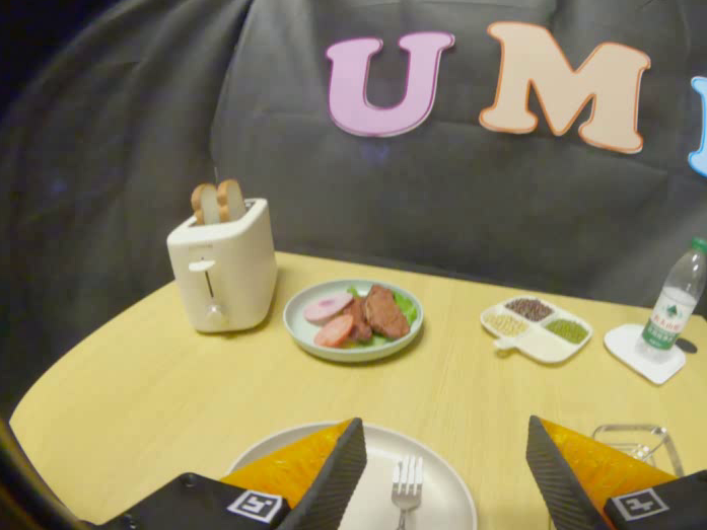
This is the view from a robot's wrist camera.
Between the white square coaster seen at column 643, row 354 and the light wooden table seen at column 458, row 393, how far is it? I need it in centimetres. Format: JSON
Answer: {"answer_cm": 30.7}
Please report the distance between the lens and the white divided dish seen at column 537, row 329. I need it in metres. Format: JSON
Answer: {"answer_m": 0.438}
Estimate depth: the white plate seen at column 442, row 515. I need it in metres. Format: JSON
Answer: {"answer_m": 0.192}
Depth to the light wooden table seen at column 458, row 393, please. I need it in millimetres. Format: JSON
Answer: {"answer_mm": 354}
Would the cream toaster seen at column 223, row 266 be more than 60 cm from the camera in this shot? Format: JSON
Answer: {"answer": false}
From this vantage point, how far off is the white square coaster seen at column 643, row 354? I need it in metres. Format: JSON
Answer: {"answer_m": 0.339}
